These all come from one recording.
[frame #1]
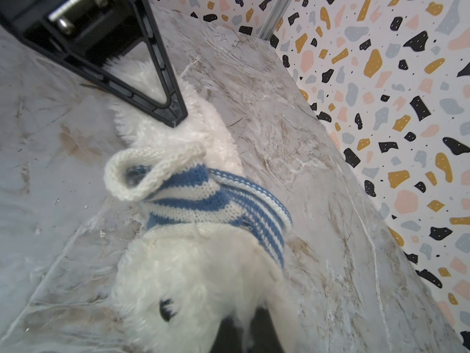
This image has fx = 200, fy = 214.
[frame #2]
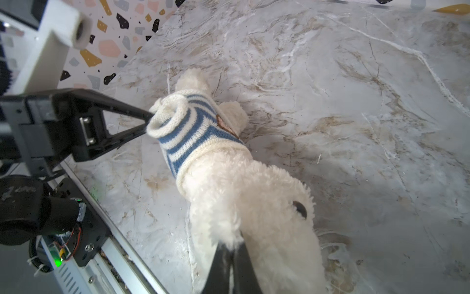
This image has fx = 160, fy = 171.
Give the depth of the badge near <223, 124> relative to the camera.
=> approx. 209 millimetres
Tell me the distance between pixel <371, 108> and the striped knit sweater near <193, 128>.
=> approx. 325 millimetres
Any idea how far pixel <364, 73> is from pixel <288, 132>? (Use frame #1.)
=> approx. 278 millimetres
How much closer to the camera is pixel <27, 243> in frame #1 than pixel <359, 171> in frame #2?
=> 71 millimetres
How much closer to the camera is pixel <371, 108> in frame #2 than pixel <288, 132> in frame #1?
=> 192 millimetres
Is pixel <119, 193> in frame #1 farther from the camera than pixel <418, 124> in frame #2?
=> no
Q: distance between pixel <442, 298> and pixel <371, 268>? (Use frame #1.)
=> approx. 269 millimetres
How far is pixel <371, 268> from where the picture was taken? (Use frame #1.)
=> approx. 404 millimetres
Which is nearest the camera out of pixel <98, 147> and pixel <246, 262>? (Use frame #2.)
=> pixel <246, 262>
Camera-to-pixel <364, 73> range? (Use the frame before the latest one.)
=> approx. 530 millimetres
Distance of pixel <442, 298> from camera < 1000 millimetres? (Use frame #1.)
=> yes
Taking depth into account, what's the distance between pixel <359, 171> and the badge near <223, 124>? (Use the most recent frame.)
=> approx. 235 millimetres
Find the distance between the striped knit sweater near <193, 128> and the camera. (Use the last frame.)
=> approx. 187 millimetres
